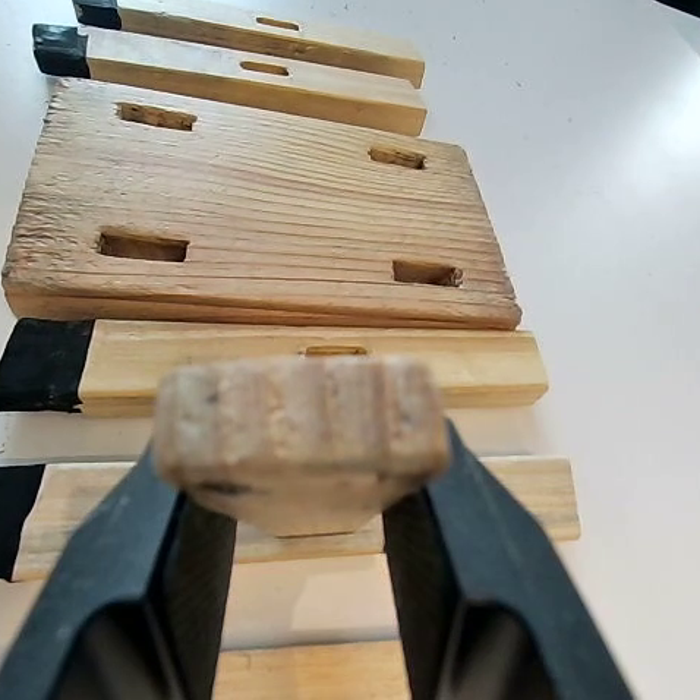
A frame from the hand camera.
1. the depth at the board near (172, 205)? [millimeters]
176 millimeters.
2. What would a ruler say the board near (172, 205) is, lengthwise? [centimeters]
20 centimeters.
